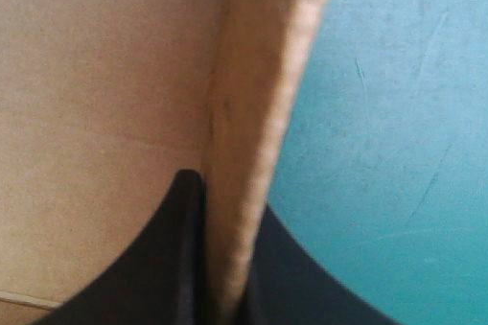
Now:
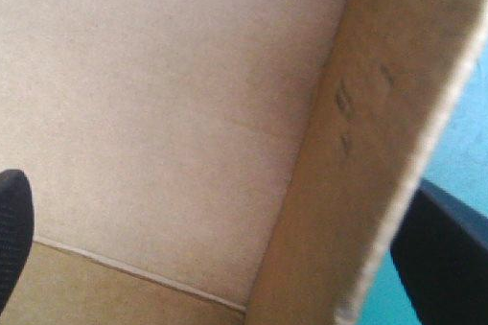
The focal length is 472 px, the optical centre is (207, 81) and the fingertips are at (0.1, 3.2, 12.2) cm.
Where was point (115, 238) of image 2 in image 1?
[13, 271]
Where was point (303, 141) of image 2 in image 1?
[203, 150]
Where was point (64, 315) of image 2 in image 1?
out of view
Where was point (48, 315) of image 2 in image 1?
out of view
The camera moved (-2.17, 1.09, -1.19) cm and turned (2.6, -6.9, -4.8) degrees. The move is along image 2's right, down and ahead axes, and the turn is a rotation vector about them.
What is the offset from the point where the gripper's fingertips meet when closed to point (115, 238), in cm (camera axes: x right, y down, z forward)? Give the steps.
Match in image 1: (13, 271)
Lens distortion: small
With the camera's turn undone = (13, 271) rotated by (-2.6, 6.9, 4.8) degrees = (58, 273)
Parallax in x = 58 - 115 = -57 px
Pixels from centre = 58 - 207 = -149 px
Depth = (focal length · move right - pixels from centre · move ahead) / parallax = (472 · (-2.17) - (-149) · (-1.19)) / (-57) = (-1024.24 - 177.31) / (-57) = -1201.55 / (-57) = 21.1 cm
Right of the camera = (x - centre x) · depth / focal length = (115 - 207) · 21.1 / 472 = -4.1 cm
Down from the camera = (y - centre y) · depth / focal length = (238 - 81) · 21.1 / 472 = 7.0 cm
Offset = (right, down, depth) - fingertips = (-4.1, 7.0, 21.1) - (0.1, 3.2, 12.2) = (-4.2, 3.8, 8.9) cm
Would closing now pinch that exact spot? no
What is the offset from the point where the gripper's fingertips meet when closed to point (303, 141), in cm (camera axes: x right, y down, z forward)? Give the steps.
Match in image 1: (203, 150)
Lens distortion: small
With the camera's turn undone = (203, 150) rotated by (-2.6, 6.9, 4.8) degrees = (253, 174)
Parallax in x = 253 - 303 = -50 px
Pixels from centre = 253 - 207 = 46 px
Depth = (focal length · move right - pixels from centre · move ahead) / parallax = (472 · (-2.17) - 46 · (-1.19)) / (-50) = (-1024.24 - (-54.74)) / (-50) = -969.5 / (-50) = 19.4 cm
Right of the camera = (x - centre x) · depth / focal length = (303 - 207) · 19.4 / 472 = 3.9 cm
Down from the camera = (y - centre y) · depth / focal length = (141 - 81) · 19.4 / 472 = 2.5 cm
Offset = (right, down, depth) - fingertips = (3.9, 2.5, 19.4) - (0.1, 3.2, 12.2) = (3.8, -0.7, 7.2) cm
Would closing now pinch that exact spot? no
